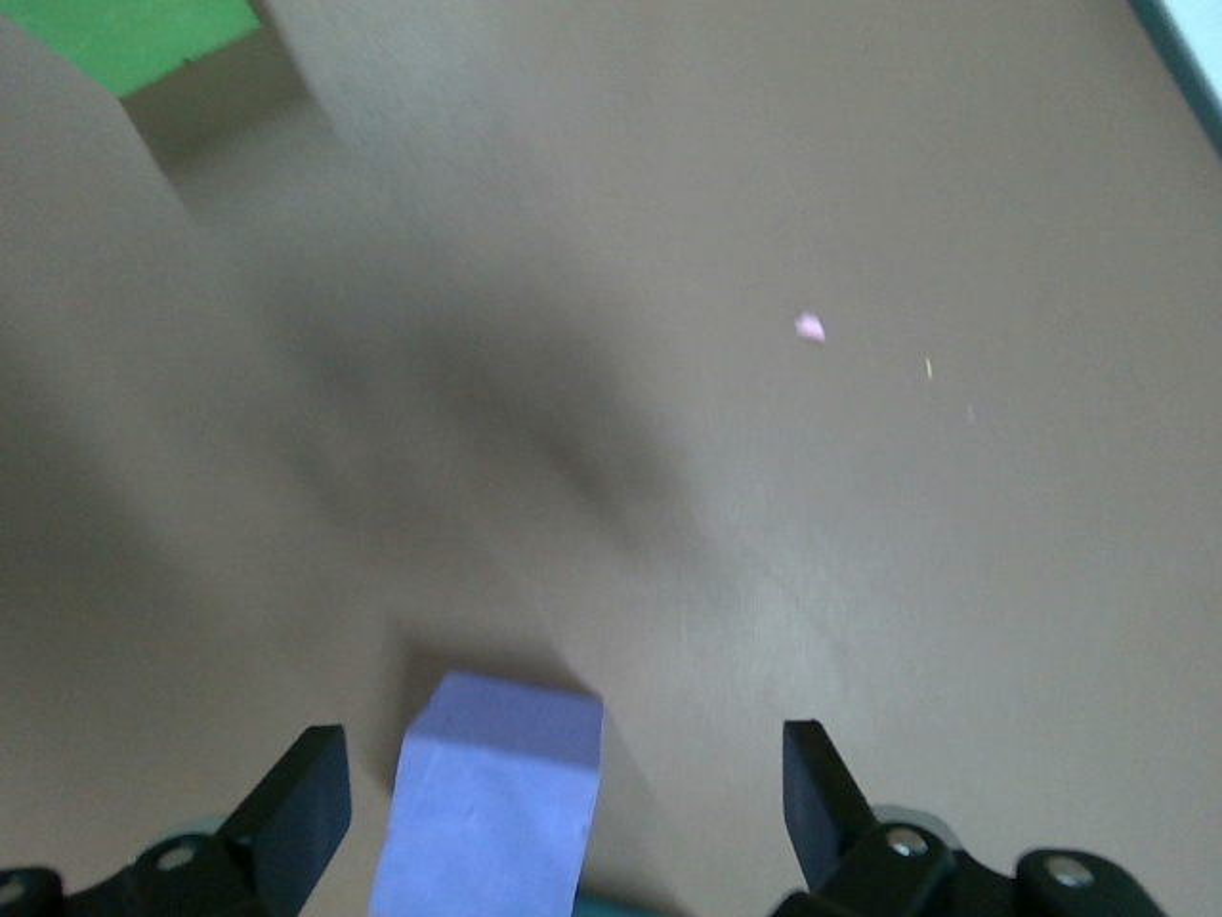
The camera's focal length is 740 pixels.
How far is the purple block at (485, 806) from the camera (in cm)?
22.5
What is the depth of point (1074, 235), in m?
0.269
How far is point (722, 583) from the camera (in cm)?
27.3
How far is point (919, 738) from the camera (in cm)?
27.6
